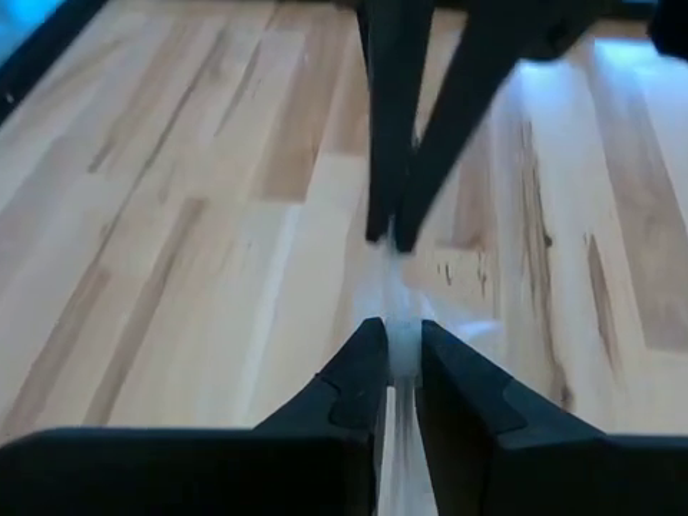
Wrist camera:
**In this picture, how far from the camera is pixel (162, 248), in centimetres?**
31.9 centimetres.

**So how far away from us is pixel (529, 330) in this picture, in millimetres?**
271 millimetres.

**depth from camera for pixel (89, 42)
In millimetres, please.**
473 millimetres.

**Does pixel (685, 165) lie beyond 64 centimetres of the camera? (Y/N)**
N.

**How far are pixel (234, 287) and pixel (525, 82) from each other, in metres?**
0.310 metres.

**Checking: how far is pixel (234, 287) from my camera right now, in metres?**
0.298 metres.

